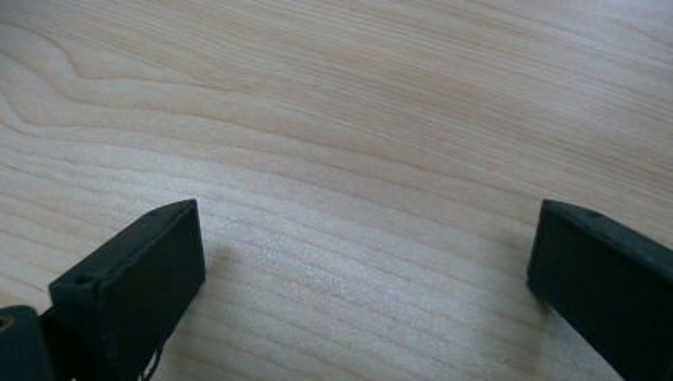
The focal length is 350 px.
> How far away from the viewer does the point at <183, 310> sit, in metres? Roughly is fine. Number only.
0.08
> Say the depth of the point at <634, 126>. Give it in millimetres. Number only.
120
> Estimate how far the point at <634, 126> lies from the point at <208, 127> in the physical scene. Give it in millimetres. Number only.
149
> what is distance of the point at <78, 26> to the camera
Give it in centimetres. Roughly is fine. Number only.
14
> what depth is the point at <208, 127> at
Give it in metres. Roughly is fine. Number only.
0.12
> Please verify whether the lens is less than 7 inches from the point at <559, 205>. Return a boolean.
True
